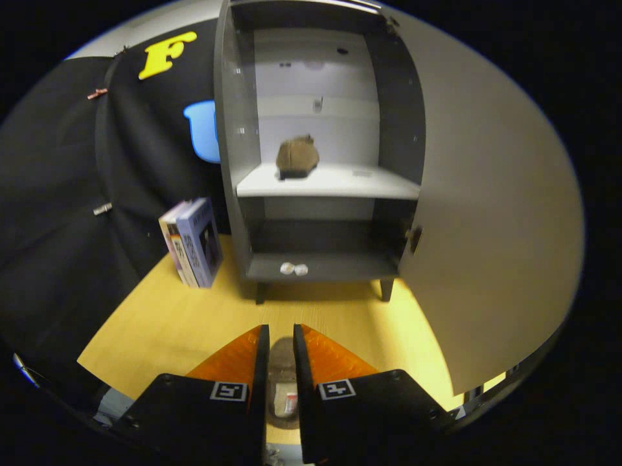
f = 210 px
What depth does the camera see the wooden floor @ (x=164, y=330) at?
36.4cm
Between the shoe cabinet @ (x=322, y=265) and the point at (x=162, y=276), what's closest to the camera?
the shoe cabinet @ (x=322, y=265)
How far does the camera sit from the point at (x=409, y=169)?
39.4cm
